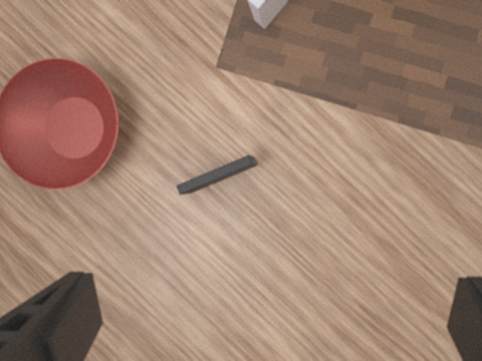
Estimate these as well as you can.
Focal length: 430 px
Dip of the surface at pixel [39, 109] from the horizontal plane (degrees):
38 degrees
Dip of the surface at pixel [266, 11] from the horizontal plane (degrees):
90 degrees
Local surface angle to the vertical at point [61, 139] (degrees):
90 degrees
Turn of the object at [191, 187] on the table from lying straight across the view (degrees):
23 degrees
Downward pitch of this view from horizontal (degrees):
81 degrees
